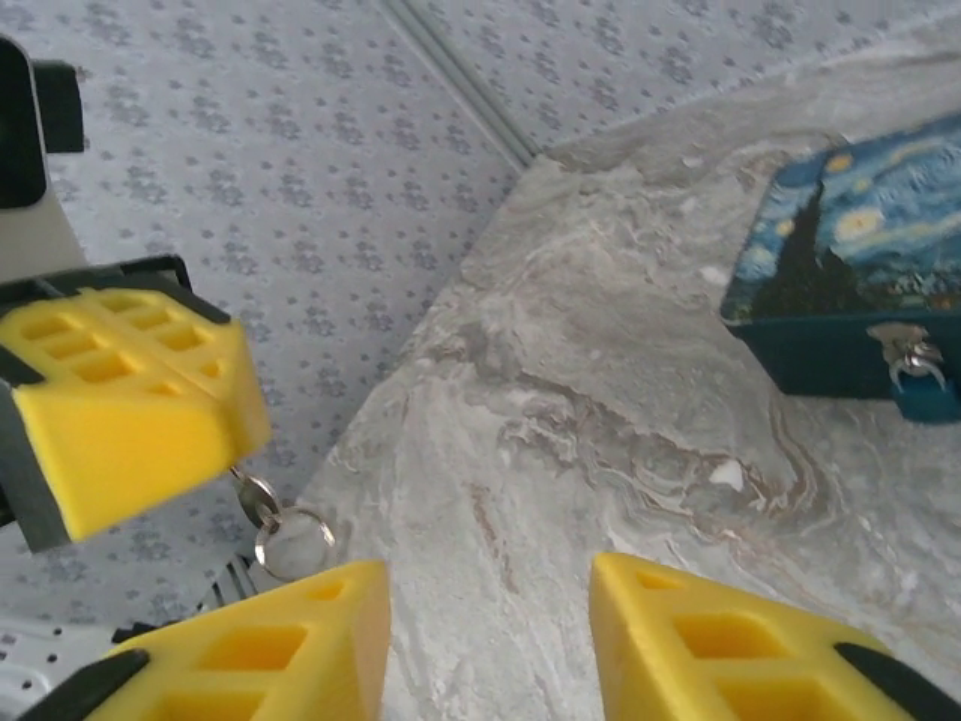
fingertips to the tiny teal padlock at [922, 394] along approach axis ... 173 millimeters
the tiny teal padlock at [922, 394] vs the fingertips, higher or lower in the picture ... higher
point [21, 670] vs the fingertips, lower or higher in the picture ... lower
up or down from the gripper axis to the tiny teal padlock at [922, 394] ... down
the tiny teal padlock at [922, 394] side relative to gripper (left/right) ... right
